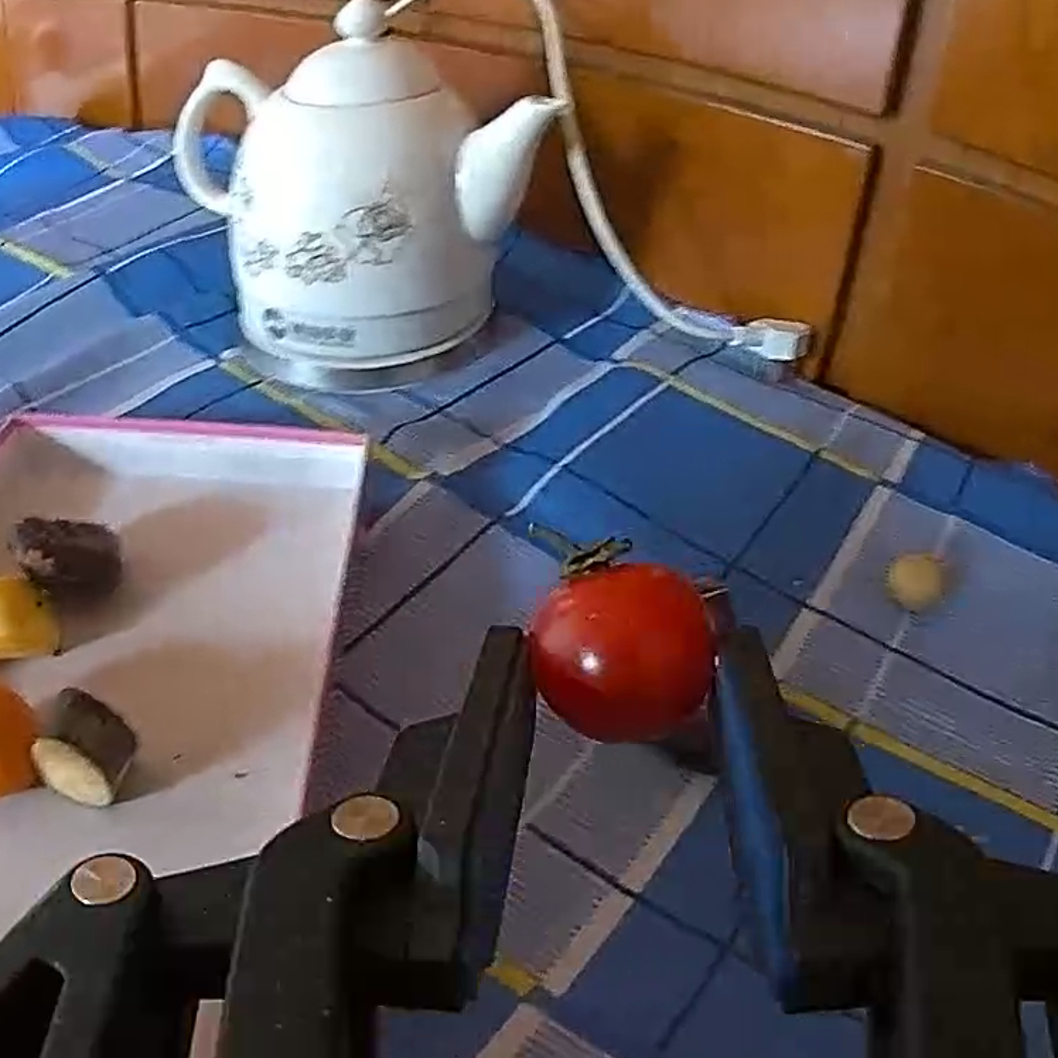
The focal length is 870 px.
The real width of the red fruit is roughly 24 millimetres.
From where the picture was taken, the blue checked cloth is about 208 millimetres away.
From the red fruit near (x=618, y=641) to the blue checked cloth near (x=641, y=1037) it is 182 millimetres.
